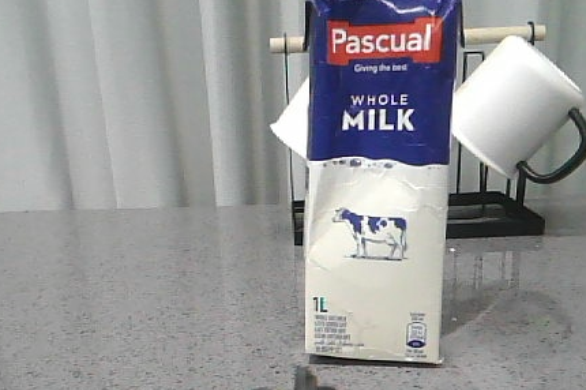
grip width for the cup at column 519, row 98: 11.4cm.
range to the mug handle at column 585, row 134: 54.5cm.
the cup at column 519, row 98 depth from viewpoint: 53.6cm.
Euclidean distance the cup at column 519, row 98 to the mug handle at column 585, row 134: 6.2cm.
